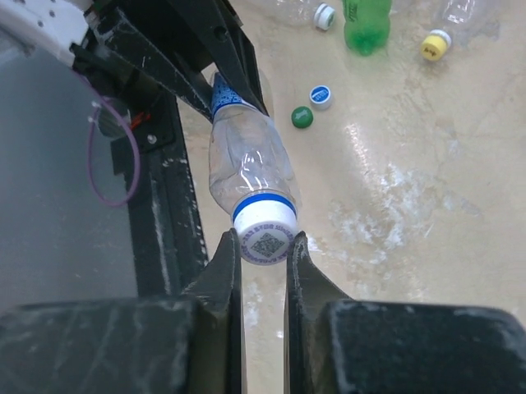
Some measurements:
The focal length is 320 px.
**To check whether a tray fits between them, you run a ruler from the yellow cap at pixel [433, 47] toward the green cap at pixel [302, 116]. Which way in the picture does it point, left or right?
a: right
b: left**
b

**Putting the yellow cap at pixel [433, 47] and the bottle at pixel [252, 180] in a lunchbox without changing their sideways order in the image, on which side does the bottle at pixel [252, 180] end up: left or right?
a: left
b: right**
a

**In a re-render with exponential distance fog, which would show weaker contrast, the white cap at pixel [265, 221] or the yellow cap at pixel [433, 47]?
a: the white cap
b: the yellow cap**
b

